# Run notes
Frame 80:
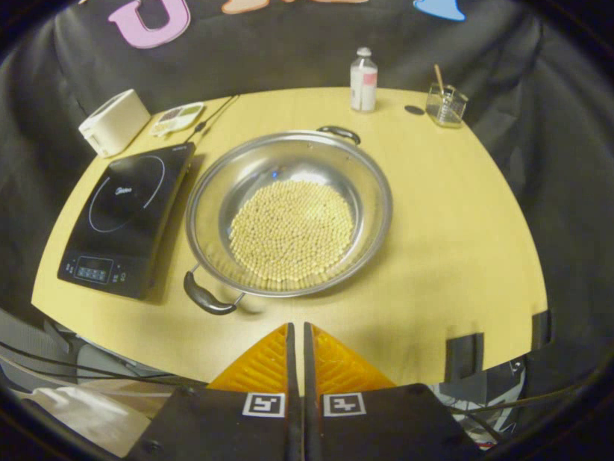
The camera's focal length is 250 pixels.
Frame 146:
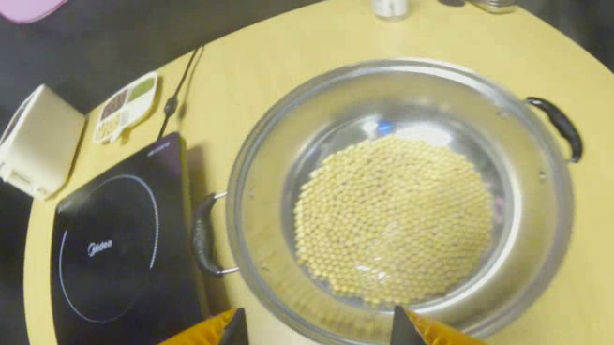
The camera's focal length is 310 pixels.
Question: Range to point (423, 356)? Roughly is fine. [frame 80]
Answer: roughly 24 cm

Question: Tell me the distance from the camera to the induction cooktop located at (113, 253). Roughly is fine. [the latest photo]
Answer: roughly 27 cm

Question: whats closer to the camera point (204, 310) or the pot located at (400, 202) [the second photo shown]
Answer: point (204, 310)

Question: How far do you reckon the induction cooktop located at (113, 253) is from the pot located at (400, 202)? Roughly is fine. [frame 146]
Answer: roughly 31 cm

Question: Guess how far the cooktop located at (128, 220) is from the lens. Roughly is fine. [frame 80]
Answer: roughly 33 cm

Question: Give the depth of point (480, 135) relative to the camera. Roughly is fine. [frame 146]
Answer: roughly 26 cm

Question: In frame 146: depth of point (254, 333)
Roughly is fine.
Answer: roughly 24 cm

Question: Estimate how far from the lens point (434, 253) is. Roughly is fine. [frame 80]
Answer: roughly 31 cm

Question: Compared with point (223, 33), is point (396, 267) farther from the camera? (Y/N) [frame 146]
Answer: N

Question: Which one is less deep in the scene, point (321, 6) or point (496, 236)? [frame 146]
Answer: point (496, 236)

